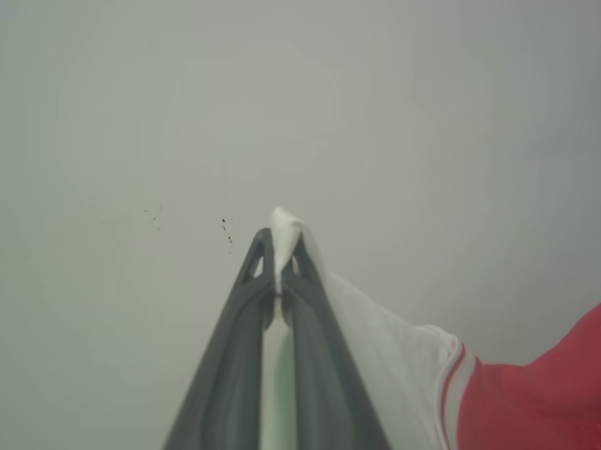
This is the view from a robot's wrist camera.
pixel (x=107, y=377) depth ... 41.2 centimetres
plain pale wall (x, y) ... (x=76, y=124)
